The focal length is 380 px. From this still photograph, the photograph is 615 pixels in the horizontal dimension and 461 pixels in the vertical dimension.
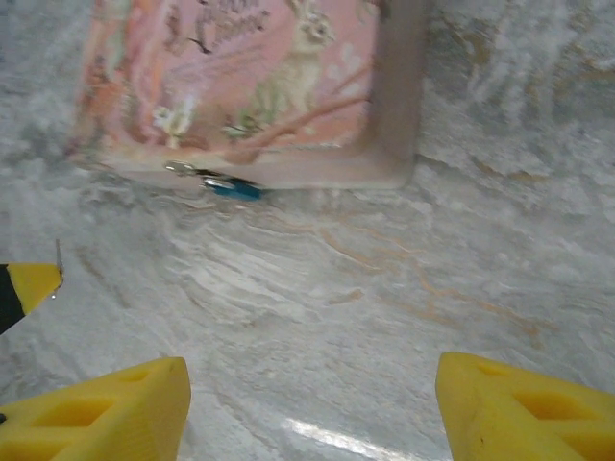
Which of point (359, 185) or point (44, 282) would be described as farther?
point (44, 282)

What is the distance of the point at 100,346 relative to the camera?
36.5cm

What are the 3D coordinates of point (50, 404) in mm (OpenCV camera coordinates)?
(-48, 32, 69)

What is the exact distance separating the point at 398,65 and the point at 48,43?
0.563 m

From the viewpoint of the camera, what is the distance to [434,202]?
0.220m

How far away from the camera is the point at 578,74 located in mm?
195

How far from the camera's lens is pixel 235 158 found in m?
0.195

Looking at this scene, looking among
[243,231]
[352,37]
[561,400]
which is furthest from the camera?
[243,231]

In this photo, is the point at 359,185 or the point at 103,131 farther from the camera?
the point at 103,131

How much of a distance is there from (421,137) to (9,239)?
54.8 cm

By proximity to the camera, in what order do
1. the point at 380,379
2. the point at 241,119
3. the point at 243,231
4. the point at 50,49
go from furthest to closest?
the point at 50,49 > the point at 243,231 > the point at 380,379 > the point at 241,119

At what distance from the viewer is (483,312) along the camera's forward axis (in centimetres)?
19.8

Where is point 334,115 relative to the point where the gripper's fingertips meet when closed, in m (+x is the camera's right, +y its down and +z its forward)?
(0.010, -0.085, 0.069)

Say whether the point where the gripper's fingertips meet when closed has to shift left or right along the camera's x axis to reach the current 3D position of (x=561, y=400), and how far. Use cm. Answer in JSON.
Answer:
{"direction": "right", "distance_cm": 4.7}

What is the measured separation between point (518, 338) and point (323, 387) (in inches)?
4.69

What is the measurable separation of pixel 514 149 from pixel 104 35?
292 mm

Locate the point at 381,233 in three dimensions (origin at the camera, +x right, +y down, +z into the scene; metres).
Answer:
(0.045, 0.002, 0.234)

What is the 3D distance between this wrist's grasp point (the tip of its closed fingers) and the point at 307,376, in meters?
0.165

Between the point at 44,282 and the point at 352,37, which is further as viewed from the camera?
the point at 44,282

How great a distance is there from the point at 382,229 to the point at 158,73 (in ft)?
0.567

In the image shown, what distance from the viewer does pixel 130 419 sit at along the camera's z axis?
2.61 inches

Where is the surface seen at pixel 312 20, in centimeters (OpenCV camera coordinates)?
(0.2, -9.9, 17.7)

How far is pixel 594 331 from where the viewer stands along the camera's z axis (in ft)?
0.565

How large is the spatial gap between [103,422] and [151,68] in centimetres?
23.4

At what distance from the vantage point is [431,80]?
23.4cm

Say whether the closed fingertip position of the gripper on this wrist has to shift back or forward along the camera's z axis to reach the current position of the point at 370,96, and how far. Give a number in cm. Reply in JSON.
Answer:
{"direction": "forward", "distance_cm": 6.4}

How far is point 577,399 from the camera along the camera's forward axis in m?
0.067
